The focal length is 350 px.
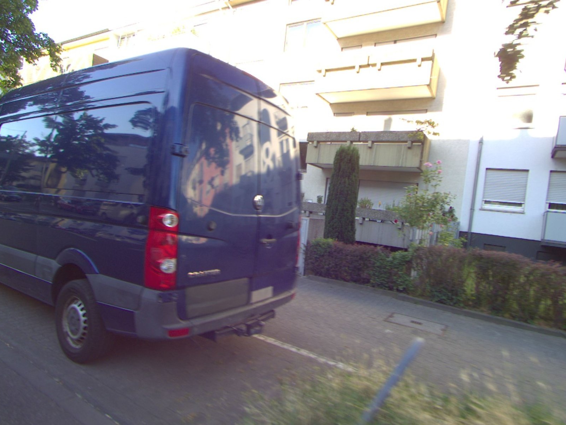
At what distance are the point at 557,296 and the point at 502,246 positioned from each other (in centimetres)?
767

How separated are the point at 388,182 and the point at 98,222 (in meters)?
12.7

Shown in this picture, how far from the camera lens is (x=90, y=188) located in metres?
2.97

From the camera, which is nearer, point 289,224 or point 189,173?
point 189,173

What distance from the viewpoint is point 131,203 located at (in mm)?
2667

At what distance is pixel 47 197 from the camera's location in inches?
134

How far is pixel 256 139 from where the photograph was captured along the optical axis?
3.15 metres

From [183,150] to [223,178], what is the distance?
399mm

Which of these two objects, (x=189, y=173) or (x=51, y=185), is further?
(x=51, y=185)

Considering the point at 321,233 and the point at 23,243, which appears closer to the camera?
the point at 23,243

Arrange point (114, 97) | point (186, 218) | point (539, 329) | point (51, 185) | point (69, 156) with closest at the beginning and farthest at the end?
point (186, 218), point (114, 97), point (69, 156), point (51, 185), point (539, 329)

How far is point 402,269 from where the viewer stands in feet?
20.8

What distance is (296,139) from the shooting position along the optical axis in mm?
3802

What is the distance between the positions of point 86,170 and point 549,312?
6.71 meters

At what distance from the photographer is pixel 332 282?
7114mm

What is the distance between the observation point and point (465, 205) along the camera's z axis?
12.5 metres

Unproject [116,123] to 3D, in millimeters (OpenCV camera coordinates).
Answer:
(-1360, -702, 2920)

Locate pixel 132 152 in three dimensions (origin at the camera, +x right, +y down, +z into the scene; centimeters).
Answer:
(-116, -44, 273)

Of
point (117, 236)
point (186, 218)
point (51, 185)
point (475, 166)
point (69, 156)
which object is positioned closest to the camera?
point (186, 218)

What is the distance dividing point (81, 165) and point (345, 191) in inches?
307

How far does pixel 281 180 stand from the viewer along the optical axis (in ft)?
11.5

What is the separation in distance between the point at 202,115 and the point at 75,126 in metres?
1.36

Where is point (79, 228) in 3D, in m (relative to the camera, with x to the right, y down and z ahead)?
(-1.72, 0.13, 3.00)
